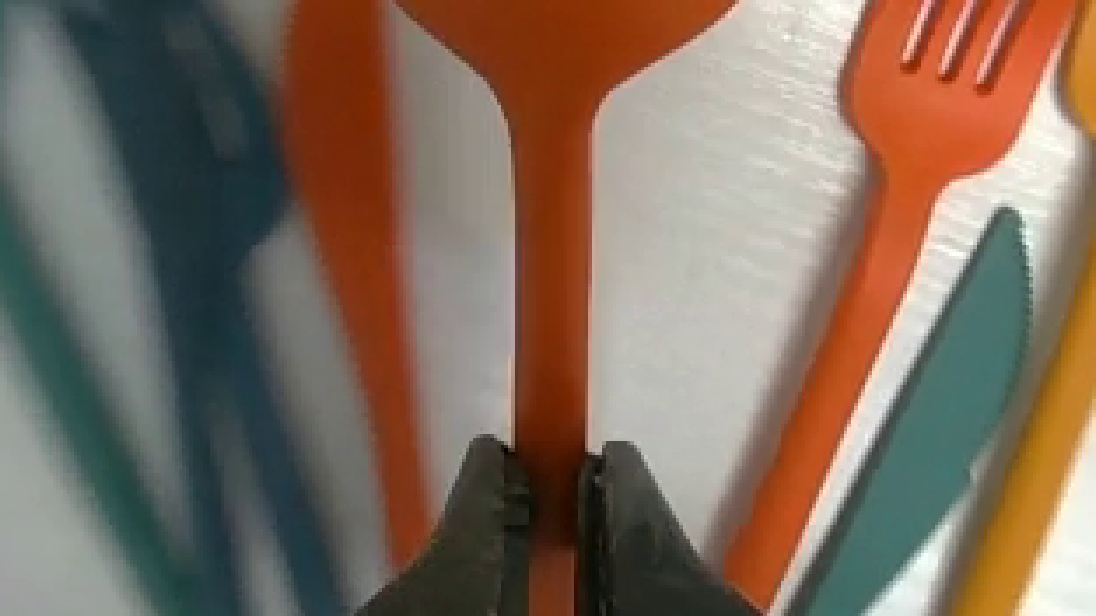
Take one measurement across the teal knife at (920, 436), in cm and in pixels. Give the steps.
Physical size ≈ 1.4 cm
Edge pixels: (886, 418), (976, 465)
Size in the image = √((976 − 886)² + (465 − 418)²) = 102 px
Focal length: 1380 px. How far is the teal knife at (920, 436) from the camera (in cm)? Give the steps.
Distance = focal length × physical size ÷ size in the image = 1380 × 1.4 ÷ 102 = 18.9 cm
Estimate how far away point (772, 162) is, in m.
0.175
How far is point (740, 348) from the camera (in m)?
0.185
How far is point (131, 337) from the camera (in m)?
0.187
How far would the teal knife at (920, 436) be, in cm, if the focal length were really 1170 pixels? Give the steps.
Distance = focal length × physical size ÷ size in the image = 1170 × 1.4 ÷ 102 = 16.1 cm
